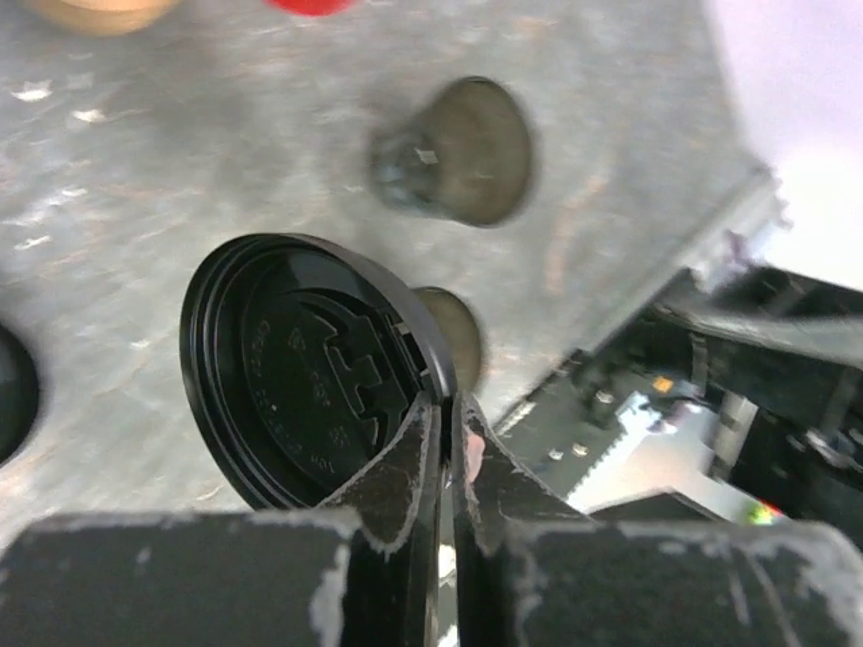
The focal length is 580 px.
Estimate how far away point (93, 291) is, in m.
0.324
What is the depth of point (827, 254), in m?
0.735
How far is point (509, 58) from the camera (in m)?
0.470
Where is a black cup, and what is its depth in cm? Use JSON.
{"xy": [451, 165], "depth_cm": 43.0}
